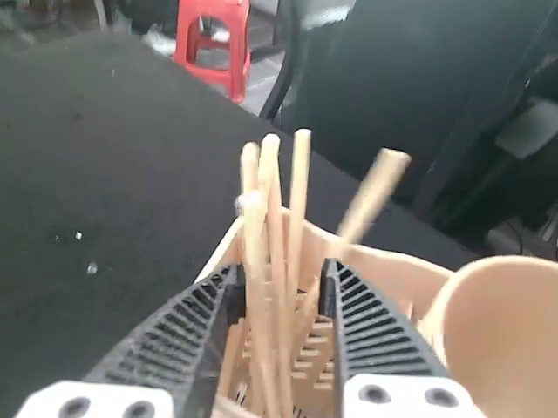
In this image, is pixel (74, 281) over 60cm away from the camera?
no

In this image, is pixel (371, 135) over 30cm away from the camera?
yes

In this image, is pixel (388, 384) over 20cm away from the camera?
no

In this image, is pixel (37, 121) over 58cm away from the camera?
no

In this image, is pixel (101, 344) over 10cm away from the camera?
yes

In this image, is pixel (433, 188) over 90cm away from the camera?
no

